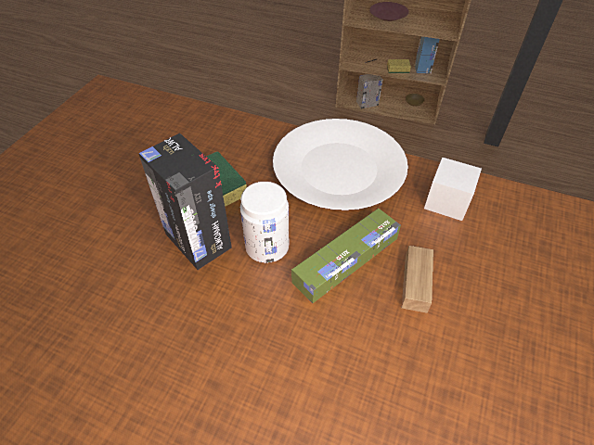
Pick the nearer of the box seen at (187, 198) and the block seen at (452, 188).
The box is closer.
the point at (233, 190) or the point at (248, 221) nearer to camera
The closer one is the point at (248, 221).
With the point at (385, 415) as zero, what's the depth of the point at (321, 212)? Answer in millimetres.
by 211 mm
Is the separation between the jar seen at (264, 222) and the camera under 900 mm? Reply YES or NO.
YES.
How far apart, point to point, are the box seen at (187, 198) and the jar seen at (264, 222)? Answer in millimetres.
That's roughly 109 mm.
